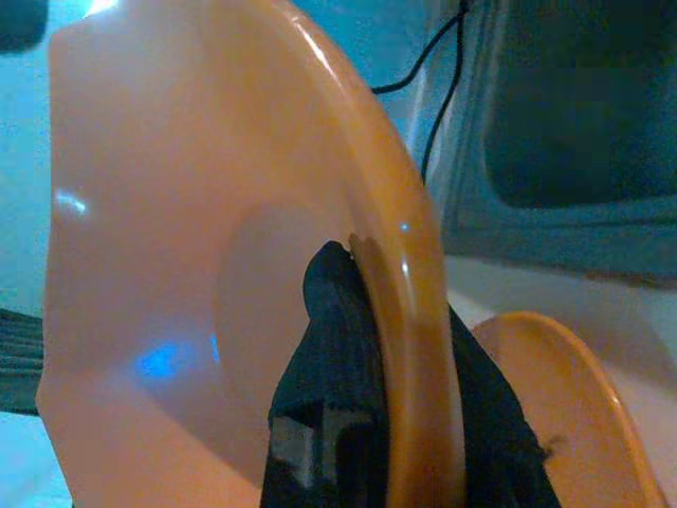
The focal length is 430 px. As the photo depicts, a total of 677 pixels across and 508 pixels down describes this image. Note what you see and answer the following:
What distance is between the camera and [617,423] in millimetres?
157

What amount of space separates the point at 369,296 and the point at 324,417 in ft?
0.073

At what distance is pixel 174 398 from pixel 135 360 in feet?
0.088

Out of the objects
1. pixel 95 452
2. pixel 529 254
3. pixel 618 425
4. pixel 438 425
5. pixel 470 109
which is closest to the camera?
pixel 438 425

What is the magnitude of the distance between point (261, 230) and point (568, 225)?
0.153 metres

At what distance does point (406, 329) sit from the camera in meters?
0.061

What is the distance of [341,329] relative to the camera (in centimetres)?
6.6

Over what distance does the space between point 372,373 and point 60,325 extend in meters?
0.195

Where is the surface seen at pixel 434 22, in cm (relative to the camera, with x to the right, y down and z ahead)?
(9.5, -24.6, 43.9)

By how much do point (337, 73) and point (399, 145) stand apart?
0.051 ft

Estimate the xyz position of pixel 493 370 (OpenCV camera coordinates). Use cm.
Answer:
(2.4, 1.8, 6.7)

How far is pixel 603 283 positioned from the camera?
0.179 m

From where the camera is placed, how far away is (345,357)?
62mm

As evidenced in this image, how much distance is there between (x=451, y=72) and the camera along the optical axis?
0.430 m

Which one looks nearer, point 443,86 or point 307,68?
point 307,68

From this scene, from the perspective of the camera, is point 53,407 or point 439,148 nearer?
point 53,407

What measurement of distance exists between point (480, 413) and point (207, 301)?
14.6 centimetres

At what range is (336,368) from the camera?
6.1 centimetres

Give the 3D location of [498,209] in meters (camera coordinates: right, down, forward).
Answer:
(0.111, -0.035, 0.302)

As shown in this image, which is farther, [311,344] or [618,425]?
[618,425]

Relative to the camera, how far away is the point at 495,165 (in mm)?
340

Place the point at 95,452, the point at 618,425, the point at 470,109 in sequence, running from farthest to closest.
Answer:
the point at 470,109
the point at 95,452
the point at 618,425

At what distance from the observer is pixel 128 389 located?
19.9 cm
